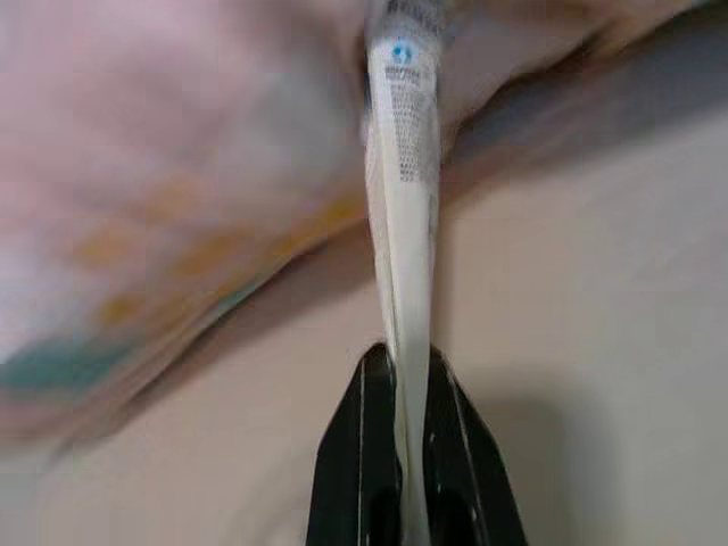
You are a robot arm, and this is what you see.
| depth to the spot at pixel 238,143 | 5.1 in |
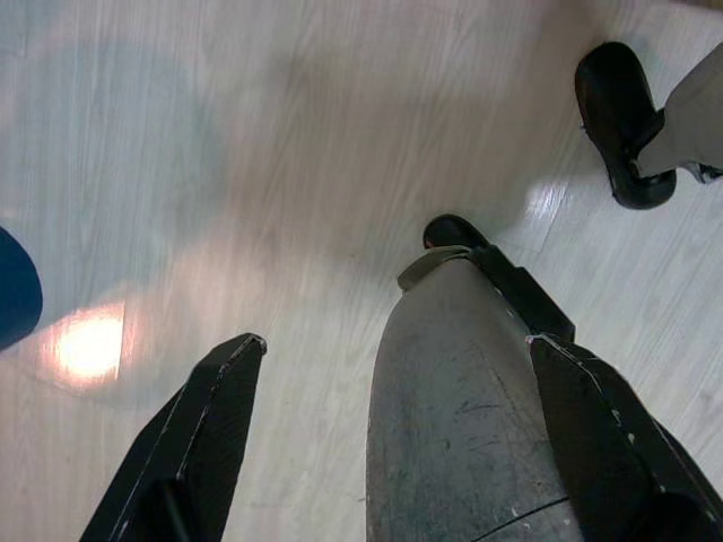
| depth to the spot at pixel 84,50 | 24.0 in |
